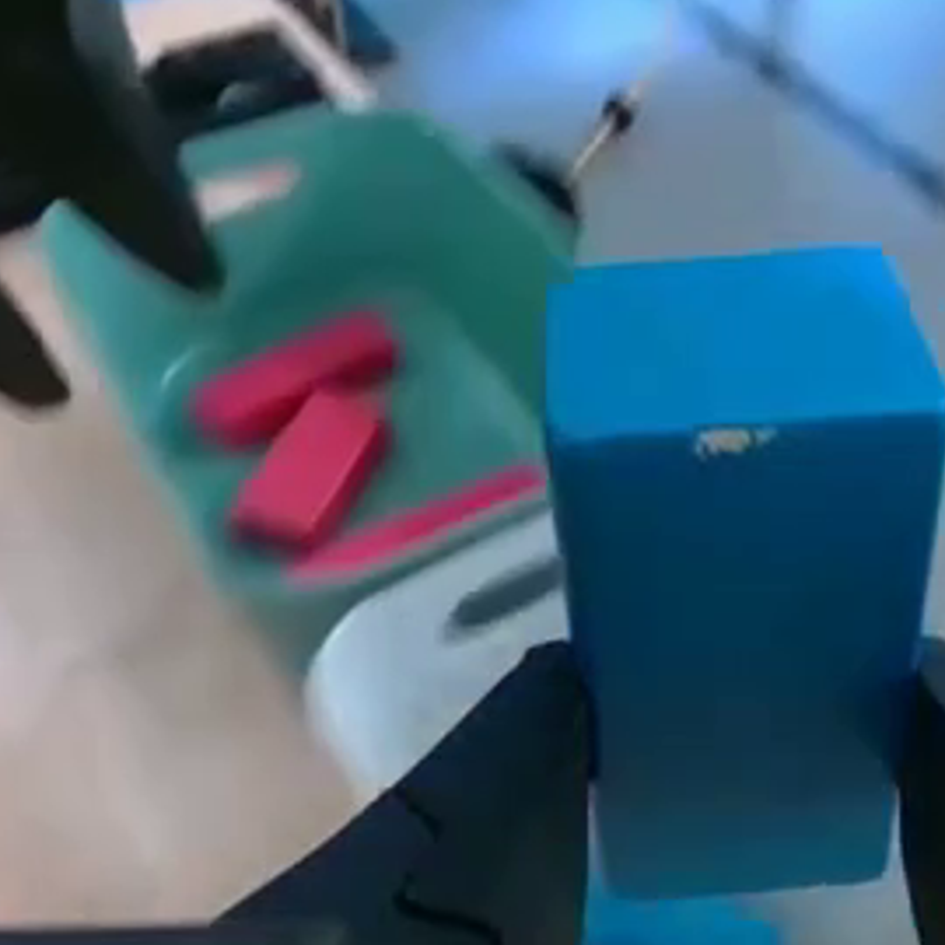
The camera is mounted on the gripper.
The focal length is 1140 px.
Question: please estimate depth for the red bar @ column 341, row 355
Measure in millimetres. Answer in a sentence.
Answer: From the lens, the red bar @ column 341, row 355 is about 428 mm away.

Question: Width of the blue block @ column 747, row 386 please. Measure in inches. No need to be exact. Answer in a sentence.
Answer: The blue block @ column 747, row 386 is roughly 1 in across.

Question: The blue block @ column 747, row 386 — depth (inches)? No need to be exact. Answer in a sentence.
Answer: The blue block @ column 747, row 386 has a depth from the camera of 3 in.

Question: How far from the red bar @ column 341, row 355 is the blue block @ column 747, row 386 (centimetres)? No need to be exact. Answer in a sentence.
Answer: Going straight from the blue block @ column 747, row 386 to the red bar @ column 341, row 355 covers 37 cm.

